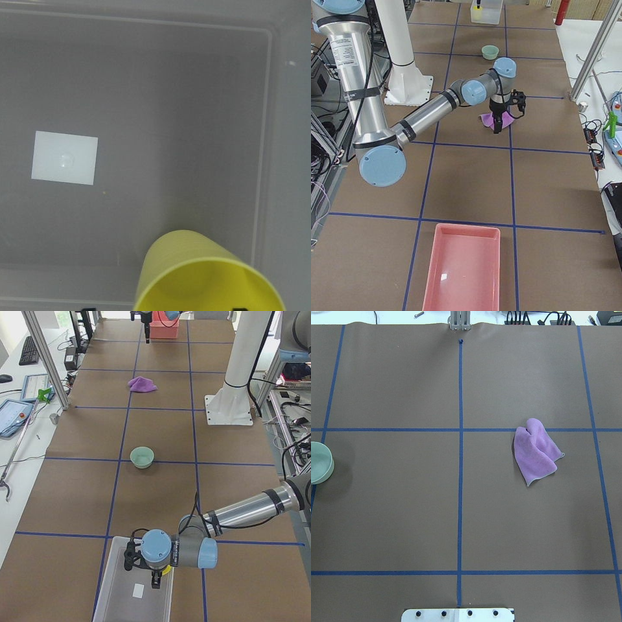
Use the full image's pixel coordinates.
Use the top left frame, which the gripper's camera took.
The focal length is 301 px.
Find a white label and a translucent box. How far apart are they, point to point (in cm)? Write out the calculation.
White label: at (63, 158), depth ≈ 22.0 cm
Translucent box: at (297, 162), depth ≈ 22.5 cm
Offset in the image plane ≈ 17.3 cm
Depth offset = 22.5 − 22.0 = 0.5 cm
Total distance = √(offset in the image plane² + depth offset²) = √(17.3² + 0.5²) = 17.3 cm
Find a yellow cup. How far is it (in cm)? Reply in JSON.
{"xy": [207, 276], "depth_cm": 21.9}
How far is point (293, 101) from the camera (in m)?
0.22
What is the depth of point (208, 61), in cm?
22.0
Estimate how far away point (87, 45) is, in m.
0.22
